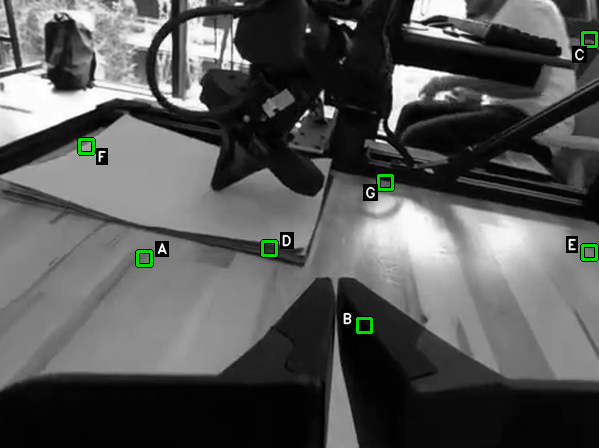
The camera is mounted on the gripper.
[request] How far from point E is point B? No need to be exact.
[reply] 0.53 m
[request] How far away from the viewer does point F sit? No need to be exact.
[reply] 0.50 m
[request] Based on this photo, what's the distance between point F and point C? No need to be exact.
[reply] 2.43 m
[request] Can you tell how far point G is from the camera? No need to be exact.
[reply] 0.59 m
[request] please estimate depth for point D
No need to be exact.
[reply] 0.39 m
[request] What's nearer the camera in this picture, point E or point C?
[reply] Point E
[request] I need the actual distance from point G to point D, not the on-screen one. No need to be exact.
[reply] 0.27 m
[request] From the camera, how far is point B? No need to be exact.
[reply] 0.08 m
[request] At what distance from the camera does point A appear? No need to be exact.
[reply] 0.36 m
